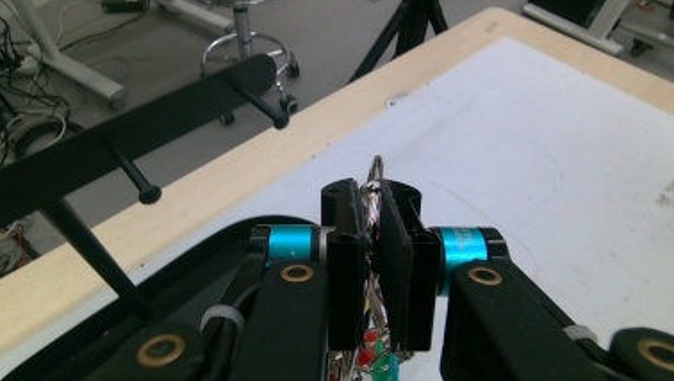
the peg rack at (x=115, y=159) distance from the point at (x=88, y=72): 1.56 meters
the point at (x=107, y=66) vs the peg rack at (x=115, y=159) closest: The peg rack at (x=115, y=159)
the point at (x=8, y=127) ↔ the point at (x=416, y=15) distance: 1.46 meters
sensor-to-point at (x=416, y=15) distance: 1.42 meters
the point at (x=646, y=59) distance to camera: 1.79 meters
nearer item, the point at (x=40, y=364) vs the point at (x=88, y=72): The point at (x=40, y=364)
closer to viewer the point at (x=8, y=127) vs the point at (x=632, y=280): The point at (x=632, y=280)
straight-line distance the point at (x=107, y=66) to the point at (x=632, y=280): 1.81 meters
